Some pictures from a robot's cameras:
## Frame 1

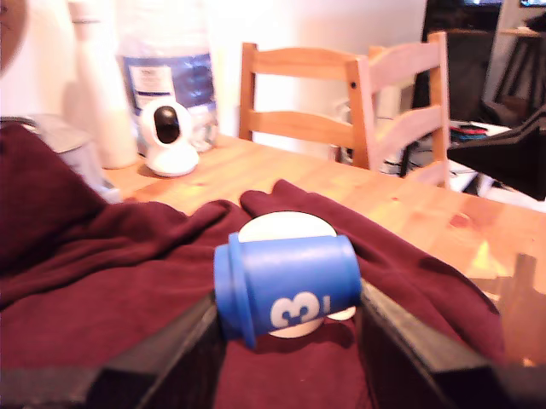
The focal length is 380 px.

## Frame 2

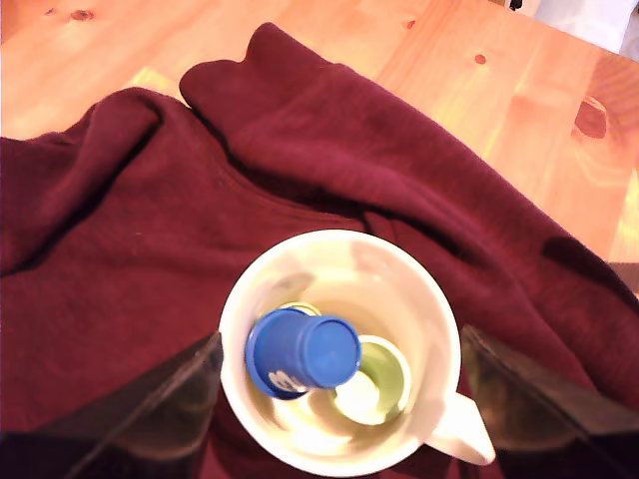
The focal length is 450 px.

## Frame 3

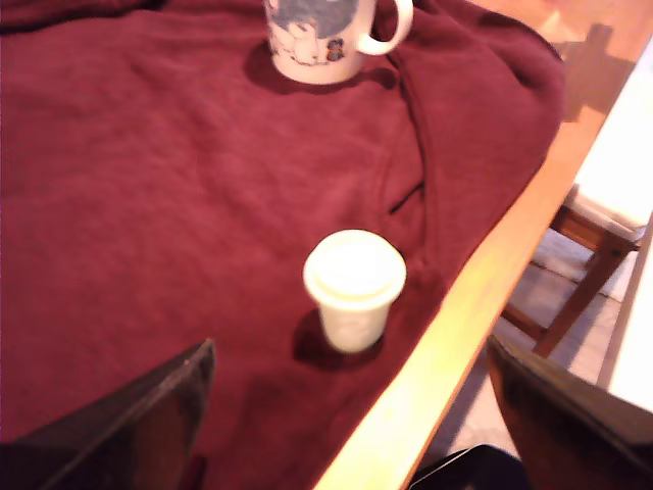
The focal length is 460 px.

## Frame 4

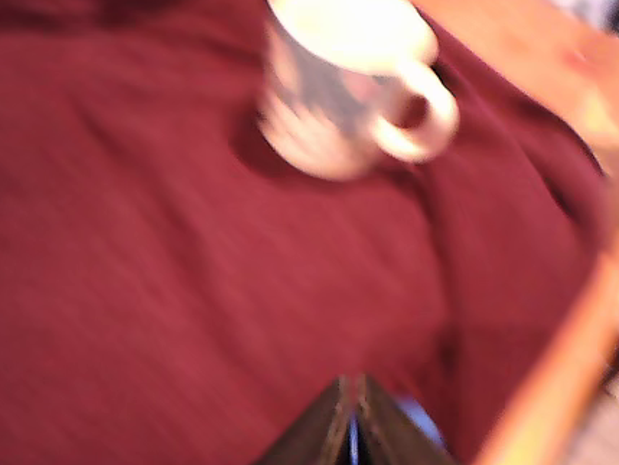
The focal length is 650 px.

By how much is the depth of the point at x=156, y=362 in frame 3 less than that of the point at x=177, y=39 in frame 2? 145 millimeters.
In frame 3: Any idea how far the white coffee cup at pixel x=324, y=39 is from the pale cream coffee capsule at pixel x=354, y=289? 214 millimeters.
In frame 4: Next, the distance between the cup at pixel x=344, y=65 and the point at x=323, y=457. 255 millimeters.
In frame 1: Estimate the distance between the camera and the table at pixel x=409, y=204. 535 millimeters.
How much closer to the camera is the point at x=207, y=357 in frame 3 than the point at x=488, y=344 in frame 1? 174 millimeters.
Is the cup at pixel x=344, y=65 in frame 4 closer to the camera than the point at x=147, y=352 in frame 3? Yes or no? No.
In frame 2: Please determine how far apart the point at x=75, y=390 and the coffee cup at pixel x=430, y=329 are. 165 millimeters.
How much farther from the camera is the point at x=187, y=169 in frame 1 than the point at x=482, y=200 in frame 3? 411 millimeters.
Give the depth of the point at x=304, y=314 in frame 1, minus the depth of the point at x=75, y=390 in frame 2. -96 millimeters.
